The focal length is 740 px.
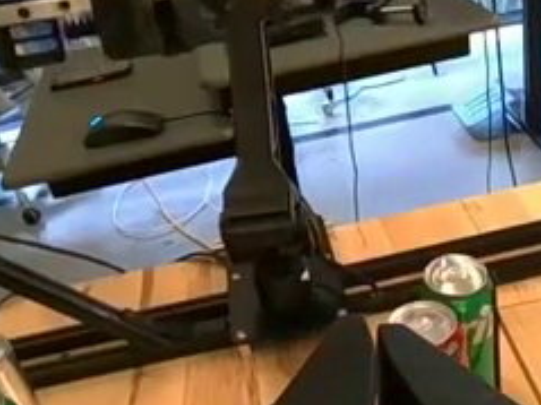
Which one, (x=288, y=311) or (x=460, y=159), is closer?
(x=288, y=311)

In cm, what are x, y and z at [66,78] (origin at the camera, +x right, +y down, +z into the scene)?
(-38.5, -23.7, 143.3)

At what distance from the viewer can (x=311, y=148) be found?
3.007 metres

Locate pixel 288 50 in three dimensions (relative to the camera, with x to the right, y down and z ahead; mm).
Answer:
(30, -228, 1113)

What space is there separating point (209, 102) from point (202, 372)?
1.872ft

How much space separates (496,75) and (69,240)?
1892 mm

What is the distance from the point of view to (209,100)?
1.216 m

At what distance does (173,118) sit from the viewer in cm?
118.0

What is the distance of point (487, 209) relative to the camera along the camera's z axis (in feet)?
2.931

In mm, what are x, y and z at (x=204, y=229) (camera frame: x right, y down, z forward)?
(-229, 98, 2653)

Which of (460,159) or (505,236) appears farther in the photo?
(460,159)

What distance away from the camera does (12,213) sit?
3047mm

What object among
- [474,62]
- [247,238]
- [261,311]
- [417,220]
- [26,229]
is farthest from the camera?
[474,62]

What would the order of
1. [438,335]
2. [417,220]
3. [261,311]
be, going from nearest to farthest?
1. [438,335]
2. [261,311]
3. [417,220]

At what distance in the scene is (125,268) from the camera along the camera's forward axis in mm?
2545

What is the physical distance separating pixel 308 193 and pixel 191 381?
197.9cm

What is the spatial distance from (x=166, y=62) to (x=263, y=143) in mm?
758

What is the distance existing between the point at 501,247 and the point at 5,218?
8.427 ft

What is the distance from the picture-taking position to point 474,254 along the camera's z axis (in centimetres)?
81.3

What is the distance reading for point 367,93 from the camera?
3.391 m

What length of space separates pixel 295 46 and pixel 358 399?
1.080m

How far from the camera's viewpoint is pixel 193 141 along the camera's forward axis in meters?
1.105

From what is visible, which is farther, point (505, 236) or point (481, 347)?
point (505, 236)
